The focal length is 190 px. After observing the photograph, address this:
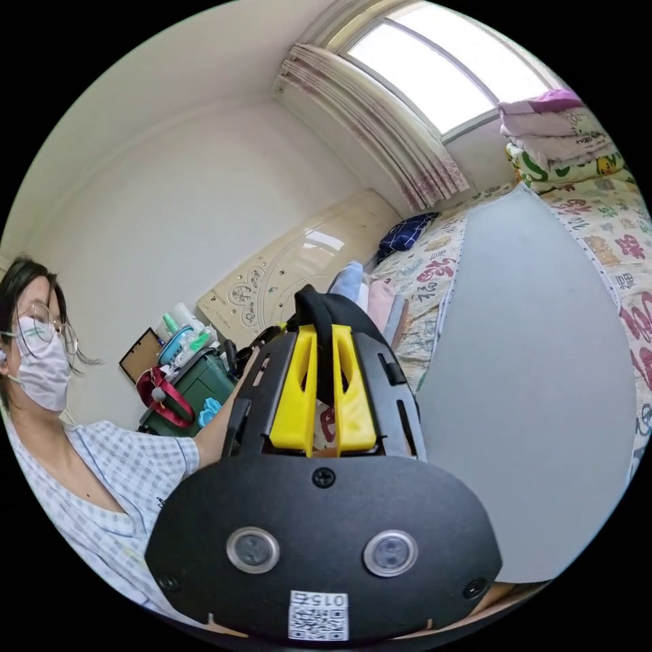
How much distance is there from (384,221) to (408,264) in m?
1.092

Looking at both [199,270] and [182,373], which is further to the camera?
[199,270]

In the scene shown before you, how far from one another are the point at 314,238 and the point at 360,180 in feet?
3.968

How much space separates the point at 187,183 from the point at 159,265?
75.4 cm

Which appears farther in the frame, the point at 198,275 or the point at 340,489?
the point at 198,275

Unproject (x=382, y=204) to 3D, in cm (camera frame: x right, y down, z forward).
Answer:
(64.6, -145.5, 187.8)

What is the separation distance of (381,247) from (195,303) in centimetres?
158.3

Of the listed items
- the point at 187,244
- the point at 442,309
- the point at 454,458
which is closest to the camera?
the point at 454,458

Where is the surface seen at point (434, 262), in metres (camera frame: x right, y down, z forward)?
(0.553, -0.351, 0.857)

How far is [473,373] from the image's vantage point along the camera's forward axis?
317mm

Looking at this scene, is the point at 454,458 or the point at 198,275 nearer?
the point at 454,458

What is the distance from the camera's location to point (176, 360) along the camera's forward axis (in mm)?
754

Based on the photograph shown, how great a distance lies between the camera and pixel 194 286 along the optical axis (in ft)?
3.733

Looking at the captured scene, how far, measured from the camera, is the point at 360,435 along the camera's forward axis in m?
0.061

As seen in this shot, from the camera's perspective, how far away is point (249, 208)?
1311 millimetres

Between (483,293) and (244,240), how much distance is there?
4.946 ft

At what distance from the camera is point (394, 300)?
2.242ft

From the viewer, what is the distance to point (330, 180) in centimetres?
168.0

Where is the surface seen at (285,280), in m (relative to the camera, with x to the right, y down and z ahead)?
(-0.299, -0.362, 1.338)

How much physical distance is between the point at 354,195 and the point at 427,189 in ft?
2.557

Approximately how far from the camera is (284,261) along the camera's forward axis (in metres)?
1.365

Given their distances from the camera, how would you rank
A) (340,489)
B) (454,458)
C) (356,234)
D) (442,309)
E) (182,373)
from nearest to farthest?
(340,489) → (454,458) → (442,309) → (182,373) → (356,234)

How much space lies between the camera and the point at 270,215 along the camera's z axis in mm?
1392
